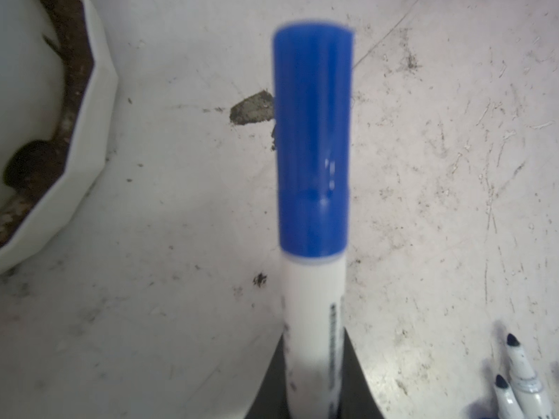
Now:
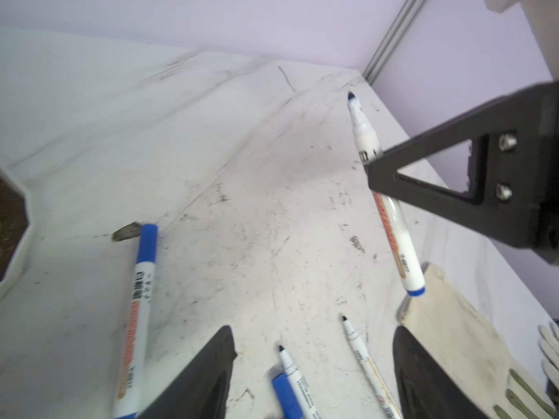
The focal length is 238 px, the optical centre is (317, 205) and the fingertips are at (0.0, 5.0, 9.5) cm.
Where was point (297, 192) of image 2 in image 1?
[549, 68]
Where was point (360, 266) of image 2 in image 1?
out of view
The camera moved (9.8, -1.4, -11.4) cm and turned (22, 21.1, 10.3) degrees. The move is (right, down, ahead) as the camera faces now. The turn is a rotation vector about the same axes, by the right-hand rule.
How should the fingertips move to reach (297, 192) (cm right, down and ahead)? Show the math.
In image 1: (549, 68)
Lens distortion: small
With the camera's turn undone = (549, 68) rotated by (-22, -21.1, -10.3) degrees = (391, 167)
Disparity in x = 391 - 297 = 94 px
Pixels from centre = 391 - 317 = 74 px
Depth = (focal length · move right - pixels from centre · move ahead) / disparity = (238 · 9.8 - 74 · (-11.4)) / 94 = (2332.4 - (-843.6)) / 94 = 3176 / 94 = 33.8 cm
Right of the camera ≈ -2.7 cm
Down from the camera ≈ -1.7 cm
From the fingertips = (right, down, depth) - fingertips = (-2.7, -1.7, 33.8) - (0.0, 5.0, 9.5) = (-2.7, -6.7, 24.3) cm
Would the fingertips close on that exact spot? no
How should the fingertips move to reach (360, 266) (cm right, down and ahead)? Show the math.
In image 1: out of view, so can't triangulate
Estimated depth ≈ 32.0 cm
Right of the camera ≈ 5.8 cm
Down from the camera ≈ 7.7 cm
From the fingertips = (right, down, depth) - fingertips = (5.8, 7.7, 32.0) - (0.0, 5.0, 9.5) = (5.8, 2.7, 22.5) cm
Would the fingertips close on that exact spot? no
